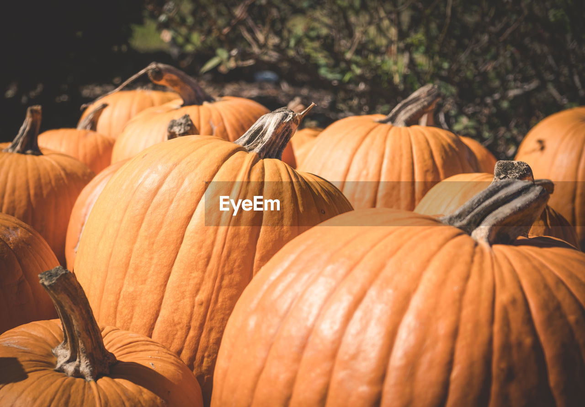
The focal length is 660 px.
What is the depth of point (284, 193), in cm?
75.3
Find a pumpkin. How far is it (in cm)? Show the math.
Pixel: (192, 105)
Endpoints: (124, 127), (266, 108)
Size in the image = √((266 − 124)² + (127 − 108)²) = 143 px
Physical size ≈ 26.0 cm
Depth = focal length × physical size / size in the image = 660 × 26.0 / 143 = 120.0 cm
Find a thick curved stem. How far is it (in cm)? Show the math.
Pixel: (76, 328)
Endpoints: (56, 267), (93, 379)
Size in the image = √((93 − 56)² + (379 − 267)²) = 118 px
Physical size ≈ 11.5 cm
Depth = focal length × physical size / size in the image = 660 × 11.5 / 118 = 64.3 cm
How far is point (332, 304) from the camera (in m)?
0.602
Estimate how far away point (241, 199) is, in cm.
74.1
